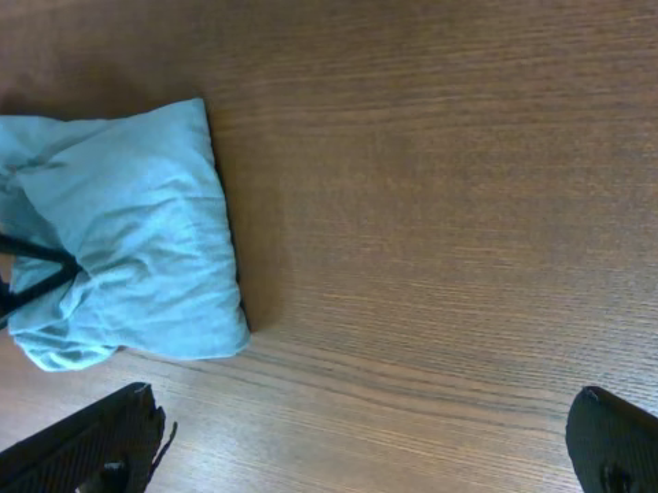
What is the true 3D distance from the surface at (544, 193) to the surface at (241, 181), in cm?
19 cm
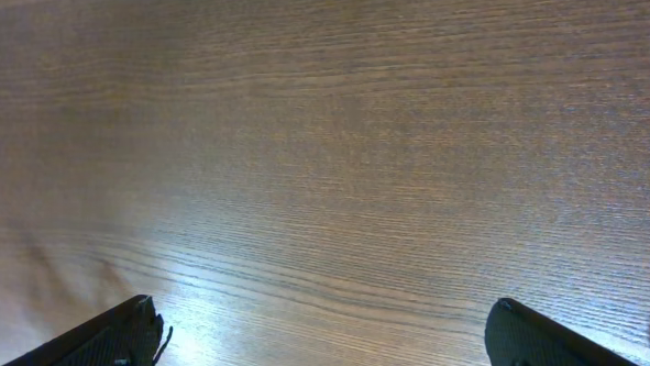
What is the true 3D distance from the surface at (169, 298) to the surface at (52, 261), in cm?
17 cm
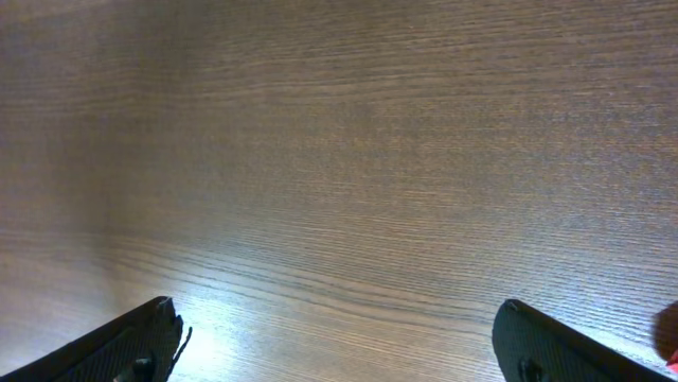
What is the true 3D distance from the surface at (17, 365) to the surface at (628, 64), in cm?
75 cm
